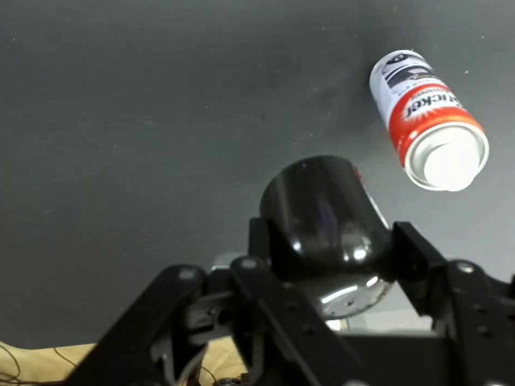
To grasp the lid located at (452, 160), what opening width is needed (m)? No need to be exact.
0.04
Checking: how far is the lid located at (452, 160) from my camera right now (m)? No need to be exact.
0.25
